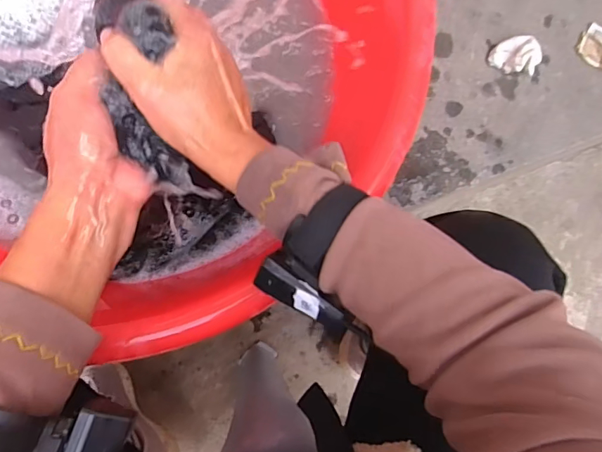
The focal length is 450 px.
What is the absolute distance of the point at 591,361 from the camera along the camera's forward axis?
7.62 inches

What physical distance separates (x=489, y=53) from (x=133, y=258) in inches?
20.55

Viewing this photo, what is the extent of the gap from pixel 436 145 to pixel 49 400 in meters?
0.501

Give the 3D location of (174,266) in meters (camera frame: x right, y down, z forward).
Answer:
(-0.129, 0.042, 0.462)

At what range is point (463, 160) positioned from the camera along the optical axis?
58.6cm

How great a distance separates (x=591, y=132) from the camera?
615mm

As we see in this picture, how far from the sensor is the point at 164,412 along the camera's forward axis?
726mm

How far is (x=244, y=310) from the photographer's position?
1.186 feet

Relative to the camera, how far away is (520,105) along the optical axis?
604 mm

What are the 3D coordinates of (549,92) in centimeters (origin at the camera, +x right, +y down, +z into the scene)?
(34.1, -18.2, 60.8)

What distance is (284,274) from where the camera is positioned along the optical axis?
30.9 cm

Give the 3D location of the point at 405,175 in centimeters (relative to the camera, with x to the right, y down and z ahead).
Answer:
(13.5, -6.4, 57.4)

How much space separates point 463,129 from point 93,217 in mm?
479

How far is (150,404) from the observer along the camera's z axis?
724 mm

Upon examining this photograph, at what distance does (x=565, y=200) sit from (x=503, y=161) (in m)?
0.349

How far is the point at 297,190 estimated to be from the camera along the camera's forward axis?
0.884 ft

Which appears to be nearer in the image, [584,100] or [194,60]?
[194,60]

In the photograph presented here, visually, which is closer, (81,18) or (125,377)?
(81,18)

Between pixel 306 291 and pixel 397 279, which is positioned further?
pixel 306 291

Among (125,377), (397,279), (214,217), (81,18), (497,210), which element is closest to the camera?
(397,279)

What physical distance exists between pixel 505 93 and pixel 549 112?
0.068 metres

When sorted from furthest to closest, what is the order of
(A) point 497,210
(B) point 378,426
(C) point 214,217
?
(A) point 497,210 → (C) point 214,217 → (B) point 378,426

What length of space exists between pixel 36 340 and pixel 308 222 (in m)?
0.167
